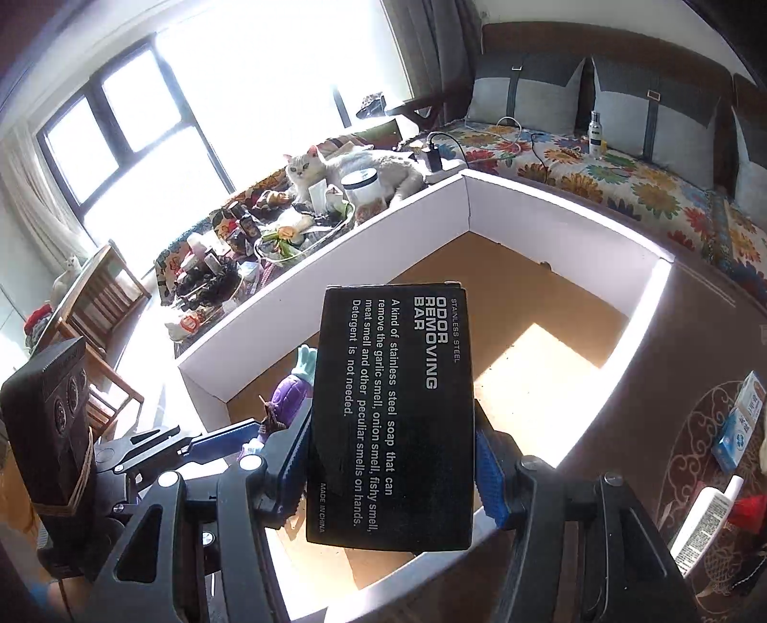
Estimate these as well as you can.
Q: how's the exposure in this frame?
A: The window is blown out by strong daylight, but most of the room is still readable.
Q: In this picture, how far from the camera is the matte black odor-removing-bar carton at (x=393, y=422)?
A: 104 mm
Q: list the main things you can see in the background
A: window, cat, cluttered table, sofa, pillows, wooden chair
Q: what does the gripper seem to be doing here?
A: It's holding a small black package over a white-walled open box, maybe picking it up or placing it.
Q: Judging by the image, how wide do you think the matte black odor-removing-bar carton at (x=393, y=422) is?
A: 61 mm
